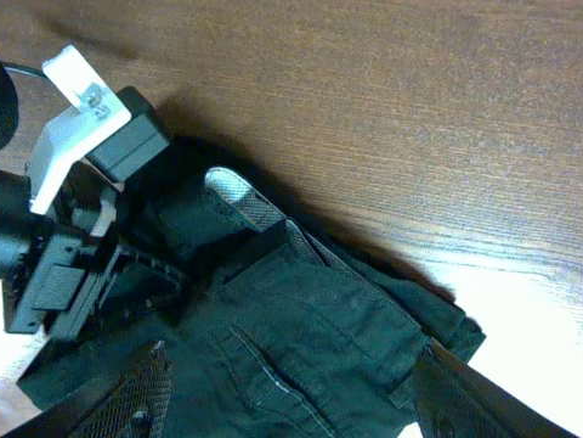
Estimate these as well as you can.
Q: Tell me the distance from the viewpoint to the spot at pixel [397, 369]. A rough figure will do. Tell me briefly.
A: About 0.30 metres from the camera.
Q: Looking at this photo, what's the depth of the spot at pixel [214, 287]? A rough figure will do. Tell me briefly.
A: Approximately 0.29 metres.
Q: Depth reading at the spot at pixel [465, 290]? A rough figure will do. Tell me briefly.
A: Somewhere near 0.30 metres.
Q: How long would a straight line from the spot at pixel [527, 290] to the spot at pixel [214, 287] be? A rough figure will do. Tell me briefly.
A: roughly 0.23 metres
